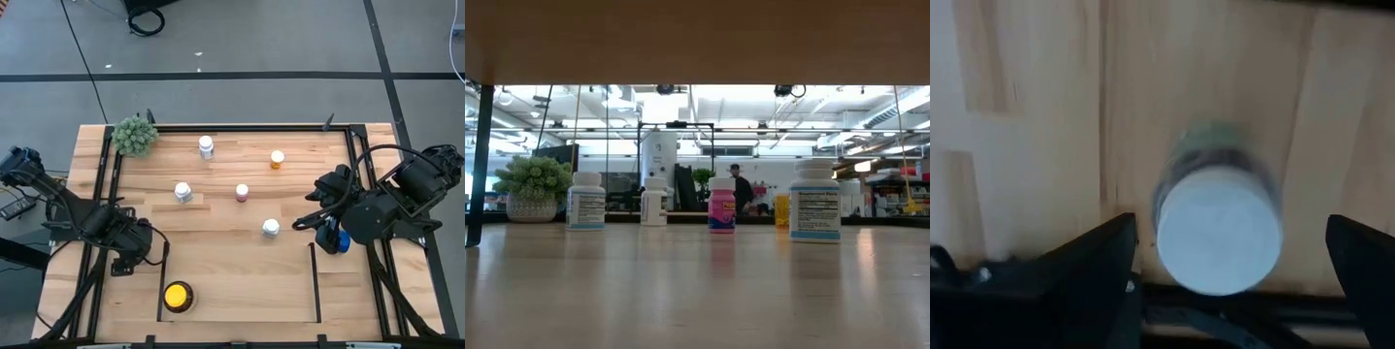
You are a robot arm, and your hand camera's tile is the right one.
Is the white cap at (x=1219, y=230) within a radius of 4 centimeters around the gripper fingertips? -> Yes.
